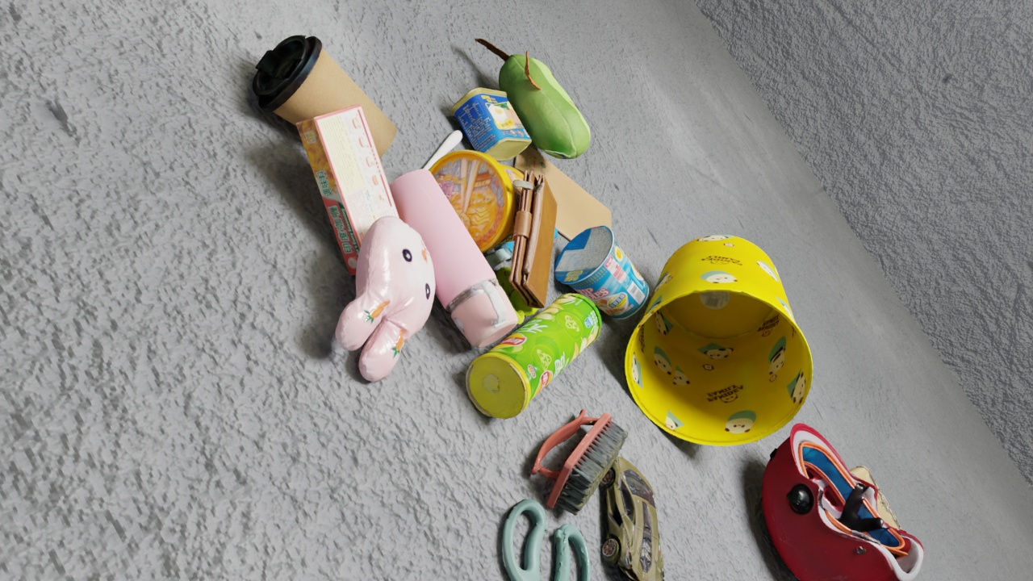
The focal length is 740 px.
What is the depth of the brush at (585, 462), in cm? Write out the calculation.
Edge pixels: (607, 413), (546, 505)
Real size across the line of sight ≈ 12.1 cm
Size in pixels = √((607 - 546)² + (505 - 413)²) = 110 px
Depth = focal length · real size / size in pixels = 740 · 12.1 / 110 = 81.4 cm
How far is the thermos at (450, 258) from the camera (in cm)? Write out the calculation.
Edge pixels: (403, 174), (499, 341)
Real size across the line of sight ≈ 20.4 cm
Size in pixels = √((499 - 403)² + (341 - 174)²) = 193 px
Depth = focal length · real size / size in pixels = 740 · 20.4 / 193 = 78.2 cm
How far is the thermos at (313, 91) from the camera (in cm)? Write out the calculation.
Edge pixels: (256, 66), (396, 134)
Real size across the line of sight ≈ 16.4 cm
Size in pixels = √((396 - 256)² + (134 - 66)²) = 156 px
Depth = focal length · real size / size in pixels = 740 · 16.4 / 156 = 77.8 cm
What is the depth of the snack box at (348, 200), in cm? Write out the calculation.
Edge pixels: (300, 121), (353, 274)
Real size across the line of sight ≈ 16.2 cm
Size in pixels = √((353 - 300)² + (274 - 121)²) = 162 px
Depth = focal length · real size / size in pixels = 740 · 16.2 / 162 = 74.0 cm
